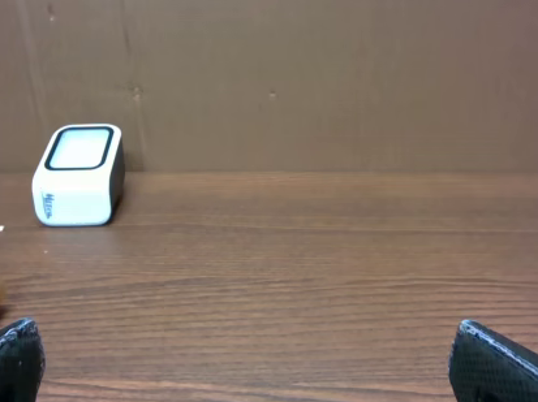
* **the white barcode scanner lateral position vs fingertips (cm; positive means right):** -19.2
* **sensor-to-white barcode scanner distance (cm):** 49.2
